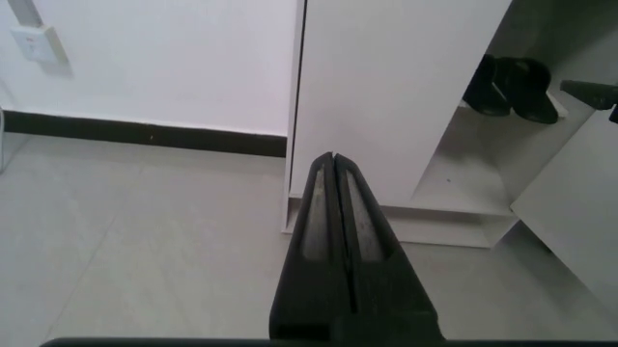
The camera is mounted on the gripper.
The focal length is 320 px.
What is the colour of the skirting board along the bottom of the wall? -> Black
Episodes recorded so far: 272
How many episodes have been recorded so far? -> A total of 272 episodes have been recorded so far.
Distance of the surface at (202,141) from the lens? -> about 29.2 in
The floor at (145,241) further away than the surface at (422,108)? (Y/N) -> Y
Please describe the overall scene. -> The scene is an indoor area with a pale tiled floor, a white wall and a white cabinet. The cabinet is open on the right, where dark footwear rests on a shelf. A black gripper extends into the view from the bottom, and a socket is visible on the wall at the upper left.
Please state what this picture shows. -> The picture shows a black gripper in front of a white cabinet with an open section, standing against a white wall on a pale tiled floor.
